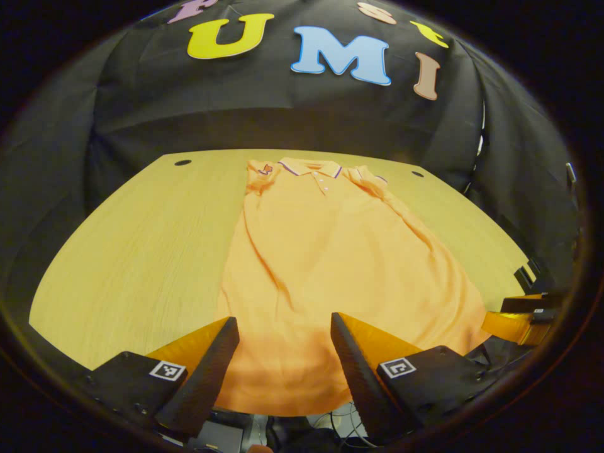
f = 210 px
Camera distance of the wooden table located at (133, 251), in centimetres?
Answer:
21.9 centimetres
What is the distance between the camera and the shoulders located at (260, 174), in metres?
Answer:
0.377 metres
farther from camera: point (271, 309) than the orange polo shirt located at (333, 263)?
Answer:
No
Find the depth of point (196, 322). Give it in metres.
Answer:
0.162 metres
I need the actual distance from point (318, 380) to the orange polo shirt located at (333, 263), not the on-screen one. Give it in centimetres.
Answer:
16.6 centimetres
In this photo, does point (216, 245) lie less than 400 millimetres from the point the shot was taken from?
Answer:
Yes
